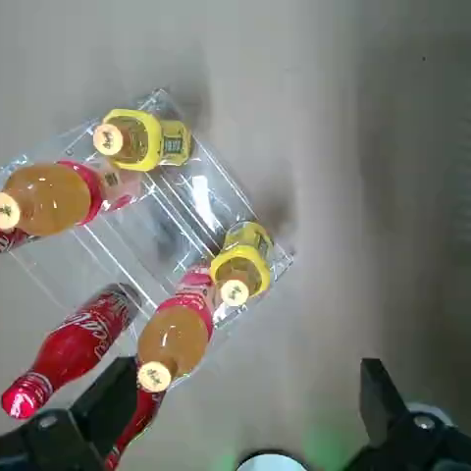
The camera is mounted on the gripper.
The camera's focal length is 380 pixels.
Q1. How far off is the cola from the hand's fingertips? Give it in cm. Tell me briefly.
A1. Close to 24.7 cm.

